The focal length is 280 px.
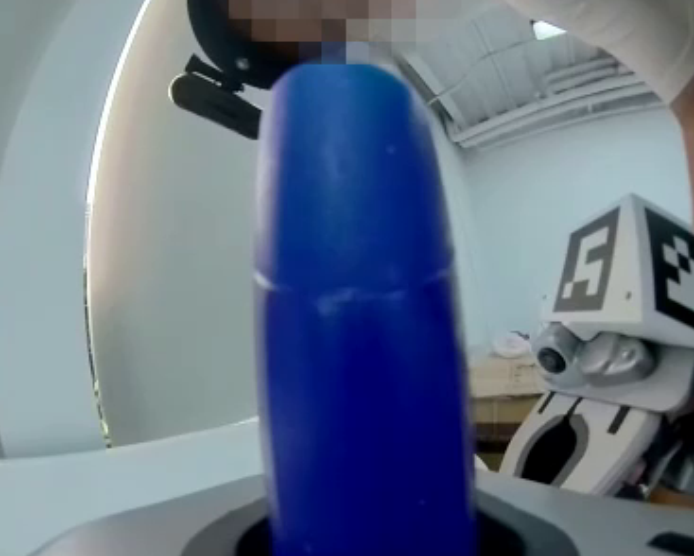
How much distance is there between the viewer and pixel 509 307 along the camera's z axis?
9.264 feet

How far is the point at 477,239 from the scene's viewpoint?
9.434 feet

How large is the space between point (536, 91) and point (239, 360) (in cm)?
375.7

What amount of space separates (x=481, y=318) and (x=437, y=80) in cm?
228.6

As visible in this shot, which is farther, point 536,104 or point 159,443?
point 536,104

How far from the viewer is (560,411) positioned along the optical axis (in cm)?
12.0

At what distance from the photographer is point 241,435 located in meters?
0.483

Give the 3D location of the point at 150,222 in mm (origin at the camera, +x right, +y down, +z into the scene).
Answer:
(-554, -173, 747)

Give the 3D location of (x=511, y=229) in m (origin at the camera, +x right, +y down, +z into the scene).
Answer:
(1.804, -0.593, 2.900)

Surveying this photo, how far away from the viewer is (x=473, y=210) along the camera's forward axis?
9.951 feet

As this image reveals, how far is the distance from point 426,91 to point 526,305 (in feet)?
8.139

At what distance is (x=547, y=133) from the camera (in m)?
2.715

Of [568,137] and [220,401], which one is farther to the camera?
[568,137]

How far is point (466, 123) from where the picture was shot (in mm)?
3025

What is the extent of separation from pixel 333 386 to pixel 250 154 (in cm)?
122.0

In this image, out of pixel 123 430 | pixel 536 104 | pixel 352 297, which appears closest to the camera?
pixel 352 297

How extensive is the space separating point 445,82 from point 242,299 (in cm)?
291.6

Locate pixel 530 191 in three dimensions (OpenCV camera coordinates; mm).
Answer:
(1992, -1031, 2808)

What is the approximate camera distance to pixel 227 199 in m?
0.967

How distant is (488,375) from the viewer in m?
0.559

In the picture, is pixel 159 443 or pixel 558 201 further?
pixel 558 201

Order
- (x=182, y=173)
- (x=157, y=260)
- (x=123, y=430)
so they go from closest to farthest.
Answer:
(x=123, y=430)
(x=157, y=260)
(x=182, y=173)

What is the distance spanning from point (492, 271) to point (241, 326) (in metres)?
2.864
